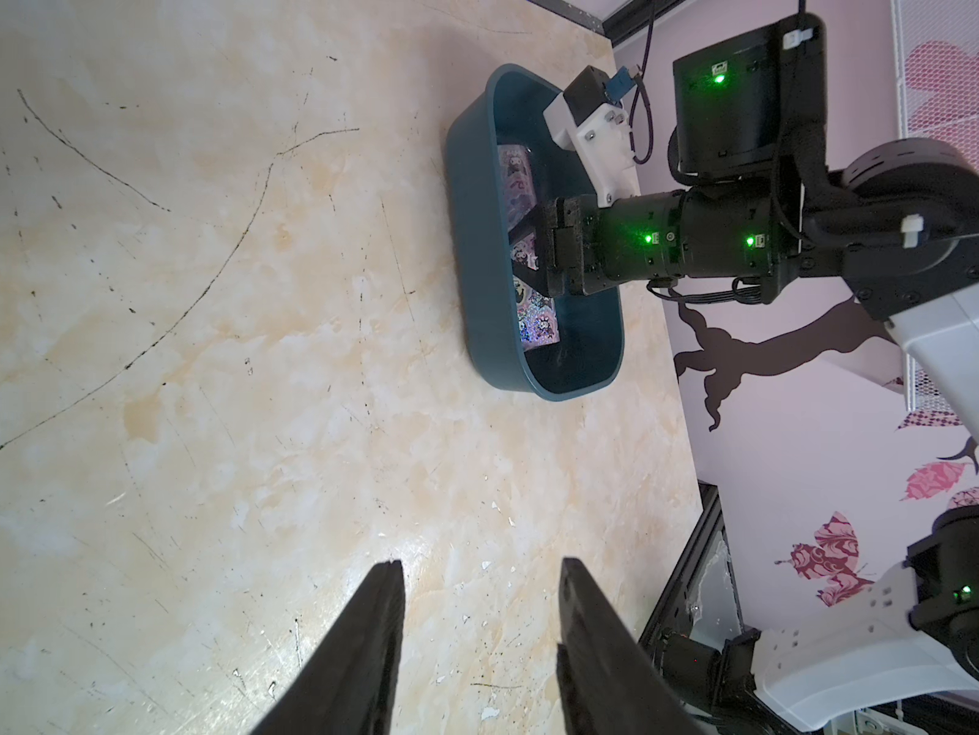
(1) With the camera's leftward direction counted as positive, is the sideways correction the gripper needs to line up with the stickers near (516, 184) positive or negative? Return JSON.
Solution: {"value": "negative"}
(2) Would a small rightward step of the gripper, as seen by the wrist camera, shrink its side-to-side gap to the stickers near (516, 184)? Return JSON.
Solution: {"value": "yes"}
